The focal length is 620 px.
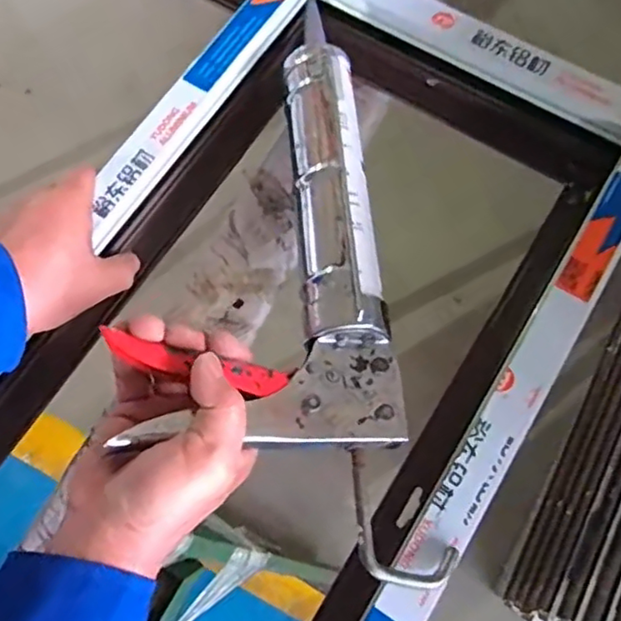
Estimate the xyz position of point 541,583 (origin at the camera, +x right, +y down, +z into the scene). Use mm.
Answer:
(331, 392, 895)

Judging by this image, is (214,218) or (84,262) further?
(214,218)

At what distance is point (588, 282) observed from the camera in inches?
16.08

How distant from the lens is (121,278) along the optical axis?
17.02 inches

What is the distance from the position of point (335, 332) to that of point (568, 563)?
2.205 ft

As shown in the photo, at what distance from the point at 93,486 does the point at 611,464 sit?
2.596 feet

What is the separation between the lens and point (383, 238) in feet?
4.266

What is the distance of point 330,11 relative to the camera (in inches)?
20.40

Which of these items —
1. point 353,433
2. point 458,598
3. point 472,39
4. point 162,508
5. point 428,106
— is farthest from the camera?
point 458,598

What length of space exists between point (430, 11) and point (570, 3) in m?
1.533

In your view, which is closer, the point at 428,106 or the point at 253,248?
the point at 253,248

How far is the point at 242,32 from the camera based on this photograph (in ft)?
1.563

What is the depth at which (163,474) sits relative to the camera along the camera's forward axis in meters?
0.303

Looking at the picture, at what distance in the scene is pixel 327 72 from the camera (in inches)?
17.43

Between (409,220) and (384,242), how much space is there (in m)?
0.069

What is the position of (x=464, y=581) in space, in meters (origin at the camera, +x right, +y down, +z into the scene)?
(0.290, 0.509, 1.173)

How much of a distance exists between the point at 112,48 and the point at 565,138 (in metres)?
1.386

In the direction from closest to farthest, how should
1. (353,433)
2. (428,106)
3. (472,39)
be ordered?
(353,433)
(472,39)
(428,106)

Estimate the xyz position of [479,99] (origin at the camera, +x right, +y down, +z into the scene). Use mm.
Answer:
(141, -176, 519)

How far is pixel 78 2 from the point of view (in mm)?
1606

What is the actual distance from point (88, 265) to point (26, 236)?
0.041 m

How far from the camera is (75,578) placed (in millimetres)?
301

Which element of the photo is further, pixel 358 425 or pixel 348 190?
pixel 348 190
